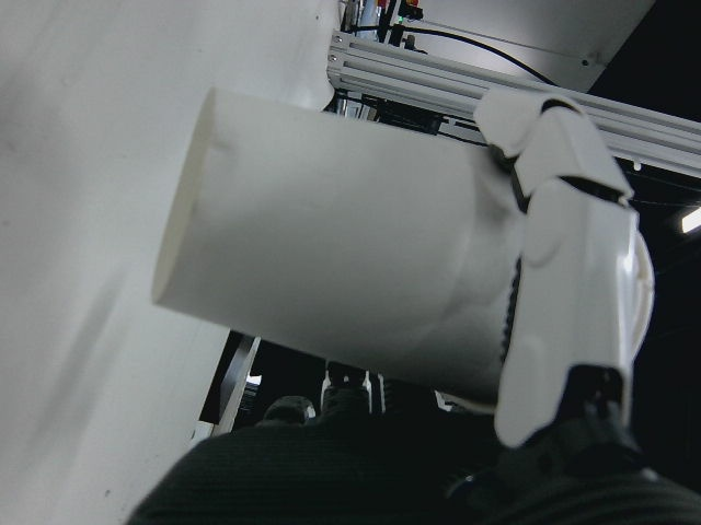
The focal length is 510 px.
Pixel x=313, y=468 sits 8.9 cm from the camera.
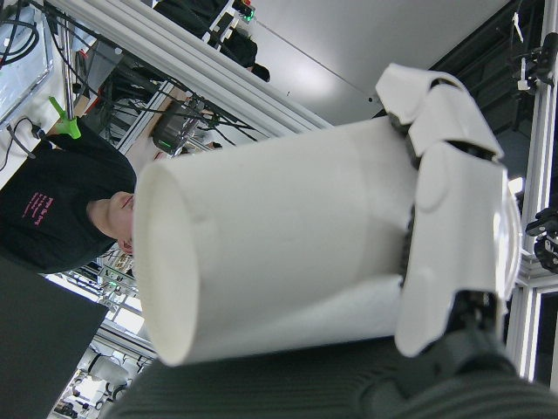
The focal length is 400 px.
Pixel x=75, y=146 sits 131.0 cm from the camera.
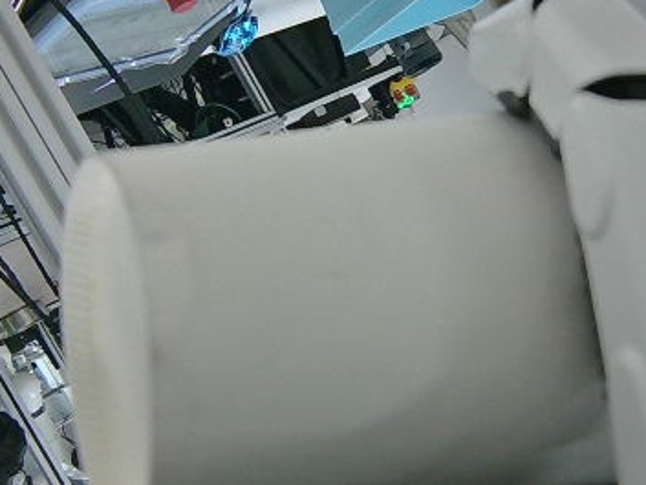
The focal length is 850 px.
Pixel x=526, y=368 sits 10.4 cm from the camera.
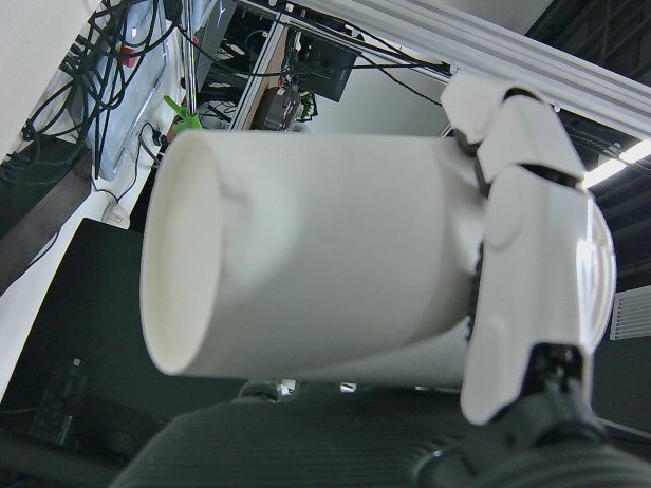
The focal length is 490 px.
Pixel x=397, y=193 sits 12.3 cm from the camera.
